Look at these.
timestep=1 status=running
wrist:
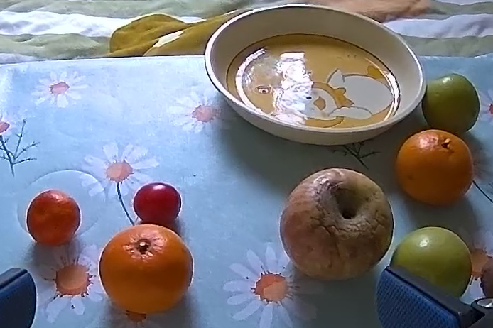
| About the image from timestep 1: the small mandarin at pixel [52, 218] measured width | 39 mm |
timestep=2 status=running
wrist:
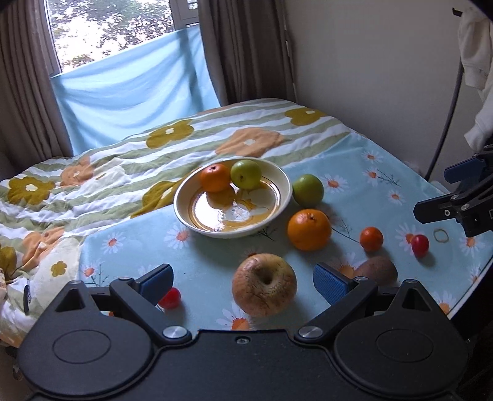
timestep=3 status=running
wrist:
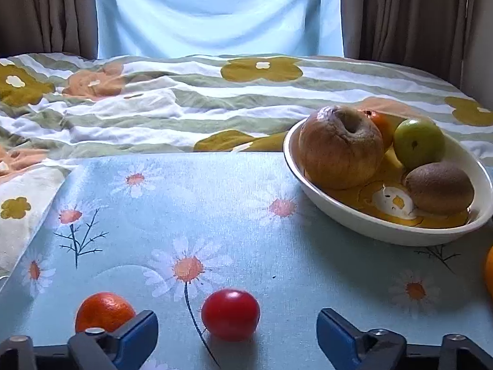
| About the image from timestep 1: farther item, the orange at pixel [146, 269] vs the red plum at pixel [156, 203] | the red plum |
